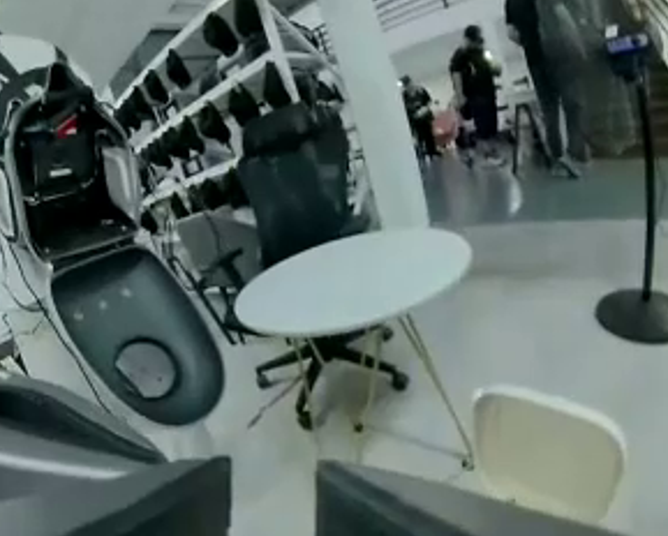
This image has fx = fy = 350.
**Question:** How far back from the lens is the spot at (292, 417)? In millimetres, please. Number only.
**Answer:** 1305

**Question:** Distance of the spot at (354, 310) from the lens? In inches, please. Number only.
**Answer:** 20.9

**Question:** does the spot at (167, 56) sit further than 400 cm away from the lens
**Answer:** no

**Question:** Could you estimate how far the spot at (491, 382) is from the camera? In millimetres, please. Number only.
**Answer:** 1261

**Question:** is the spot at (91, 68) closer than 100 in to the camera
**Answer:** no

